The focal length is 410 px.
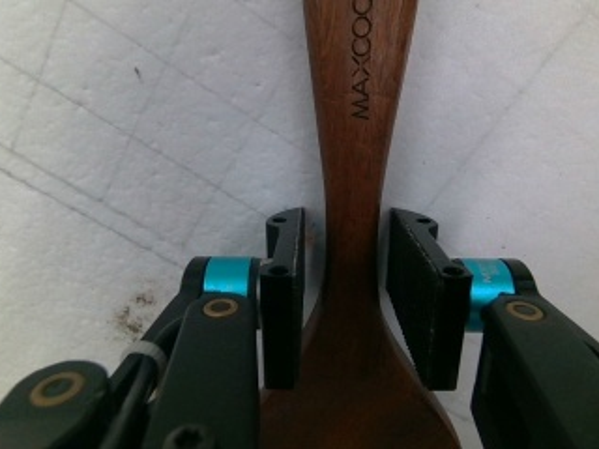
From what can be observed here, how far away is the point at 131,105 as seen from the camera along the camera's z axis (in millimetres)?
94

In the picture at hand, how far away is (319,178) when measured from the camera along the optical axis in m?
0.100

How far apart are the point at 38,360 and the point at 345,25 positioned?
12.8 cm

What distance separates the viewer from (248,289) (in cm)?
7.2

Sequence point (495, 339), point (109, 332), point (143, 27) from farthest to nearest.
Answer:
point (109, 332)
point (143, 27)
point (495, 339)

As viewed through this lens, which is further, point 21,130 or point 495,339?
point 21,130

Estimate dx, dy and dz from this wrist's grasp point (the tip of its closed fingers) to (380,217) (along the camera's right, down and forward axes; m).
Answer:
(0.007, -0.009, -0.015)

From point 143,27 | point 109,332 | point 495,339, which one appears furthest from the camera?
point 109,332

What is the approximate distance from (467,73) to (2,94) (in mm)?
106

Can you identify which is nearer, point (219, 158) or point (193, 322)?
point (193, 322)

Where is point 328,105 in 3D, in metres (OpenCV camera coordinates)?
(0.005, -0.021, 0.073)

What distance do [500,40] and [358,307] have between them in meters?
0.066

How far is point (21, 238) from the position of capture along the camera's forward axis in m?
0.108

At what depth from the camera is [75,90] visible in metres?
0.093

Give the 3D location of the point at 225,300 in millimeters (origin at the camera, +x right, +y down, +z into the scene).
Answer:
(-12, 13, 68)

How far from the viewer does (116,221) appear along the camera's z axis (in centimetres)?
10.6

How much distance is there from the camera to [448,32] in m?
0.086

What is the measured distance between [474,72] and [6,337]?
0.146m

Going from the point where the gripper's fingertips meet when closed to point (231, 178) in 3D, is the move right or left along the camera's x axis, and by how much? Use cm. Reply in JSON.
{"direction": "left", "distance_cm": 2.9}

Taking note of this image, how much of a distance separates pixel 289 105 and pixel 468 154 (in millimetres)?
44

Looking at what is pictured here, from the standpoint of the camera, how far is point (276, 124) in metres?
0.095

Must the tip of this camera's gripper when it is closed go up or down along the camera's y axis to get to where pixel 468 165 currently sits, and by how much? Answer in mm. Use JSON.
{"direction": "up", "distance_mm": 22}

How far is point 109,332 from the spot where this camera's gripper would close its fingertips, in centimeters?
7.2

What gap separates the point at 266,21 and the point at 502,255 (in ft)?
0.269

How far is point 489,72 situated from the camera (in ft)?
0.291

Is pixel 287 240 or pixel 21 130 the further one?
pixel 21 130

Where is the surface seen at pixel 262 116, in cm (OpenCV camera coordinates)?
(-0.8, -2.5, 9.4)
